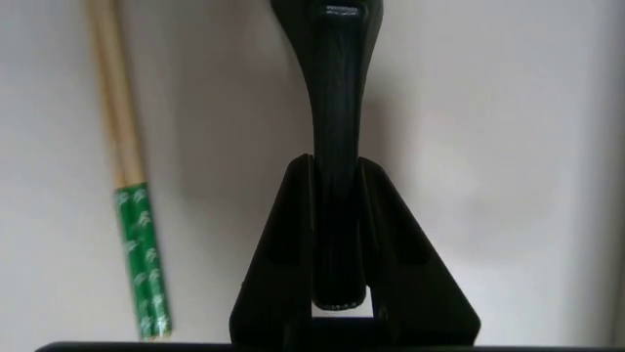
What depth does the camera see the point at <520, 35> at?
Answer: 6.1 in
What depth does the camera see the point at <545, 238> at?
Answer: 6.8 in
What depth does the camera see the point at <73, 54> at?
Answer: 5.7 in
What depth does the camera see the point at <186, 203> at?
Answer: 6.4 in
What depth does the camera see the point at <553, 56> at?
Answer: 6.2 in
